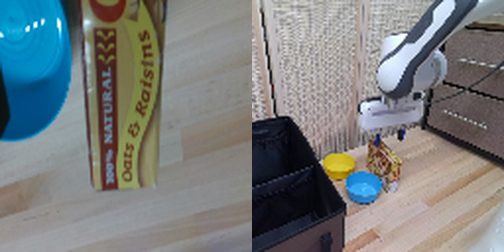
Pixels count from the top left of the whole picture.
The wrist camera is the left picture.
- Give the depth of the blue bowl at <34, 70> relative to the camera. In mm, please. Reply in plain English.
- The camera is 240 millimeters from the blue bowl at <34, 70>.
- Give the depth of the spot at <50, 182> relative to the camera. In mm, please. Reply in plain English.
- The camera is 298 millimeters from the spot at <50, 182>.
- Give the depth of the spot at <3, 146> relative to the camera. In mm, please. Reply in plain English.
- The camera is 276 millimeters from the spot at <3, 146>.
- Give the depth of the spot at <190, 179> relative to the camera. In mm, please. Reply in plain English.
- The camera is 303 millimeters from the spot at <190, 179>.
